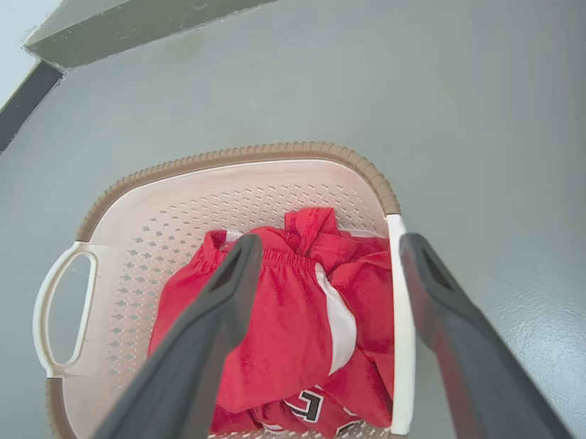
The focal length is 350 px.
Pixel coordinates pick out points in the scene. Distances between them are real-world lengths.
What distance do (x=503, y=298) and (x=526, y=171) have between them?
0.103 metres

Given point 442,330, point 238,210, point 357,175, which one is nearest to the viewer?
point 442,330

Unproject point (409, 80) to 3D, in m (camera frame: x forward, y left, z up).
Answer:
(0.327, -0.114, 0.135)

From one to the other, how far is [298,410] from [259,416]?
32 mm

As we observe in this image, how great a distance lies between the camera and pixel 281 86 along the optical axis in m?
0.398

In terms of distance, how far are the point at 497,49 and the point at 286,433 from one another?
0.365 meters

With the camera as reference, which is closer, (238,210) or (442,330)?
(442,330)

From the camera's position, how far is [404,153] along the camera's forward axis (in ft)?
1.023

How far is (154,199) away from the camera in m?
0.293

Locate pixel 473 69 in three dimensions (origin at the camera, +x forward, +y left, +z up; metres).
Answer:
(0.302, -0.165, 0.137)

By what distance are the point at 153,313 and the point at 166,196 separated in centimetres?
11.1

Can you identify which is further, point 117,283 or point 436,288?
point 117,283

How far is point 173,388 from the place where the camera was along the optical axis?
6.3 centimetres

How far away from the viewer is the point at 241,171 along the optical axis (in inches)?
10.12

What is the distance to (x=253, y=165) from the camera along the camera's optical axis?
249mm

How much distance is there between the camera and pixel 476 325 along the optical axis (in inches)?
2.81

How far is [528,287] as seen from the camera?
244mm

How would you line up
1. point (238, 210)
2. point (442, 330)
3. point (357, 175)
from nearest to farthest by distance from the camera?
point (442, 330), point (357, 175), point (238, 210)

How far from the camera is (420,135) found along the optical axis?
309mm

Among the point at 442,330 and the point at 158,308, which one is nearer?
the point at 442,330

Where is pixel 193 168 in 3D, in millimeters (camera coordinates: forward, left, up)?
(265, 73, 38)

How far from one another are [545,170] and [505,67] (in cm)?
10.1

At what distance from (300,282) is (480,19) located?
0.295m
